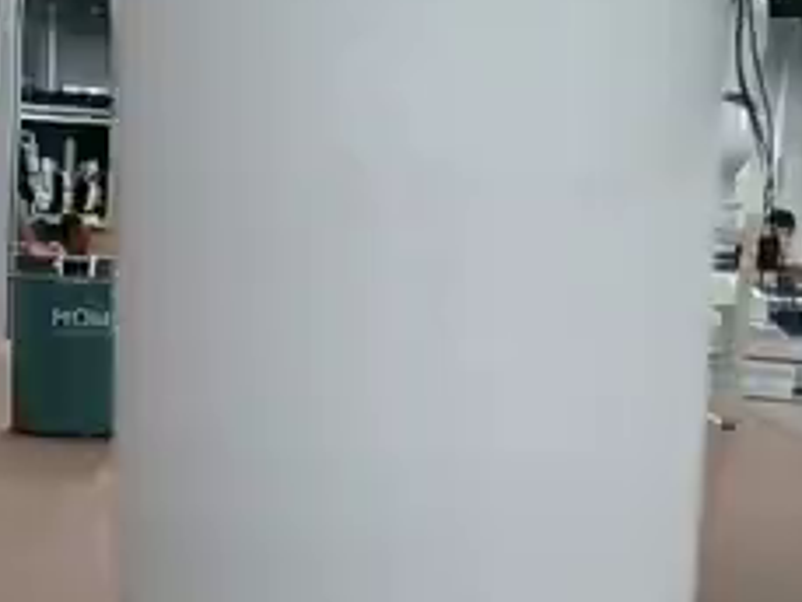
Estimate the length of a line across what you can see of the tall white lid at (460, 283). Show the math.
Real size ≈ 5.4 cm
Edges: (121, 278), (706, 288)
Size in the image = √((706 − 121)² + (288 − 278)²) = 585 px
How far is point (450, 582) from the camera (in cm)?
11.8
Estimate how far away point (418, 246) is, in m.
0.113
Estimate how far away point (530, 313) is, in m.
0.115
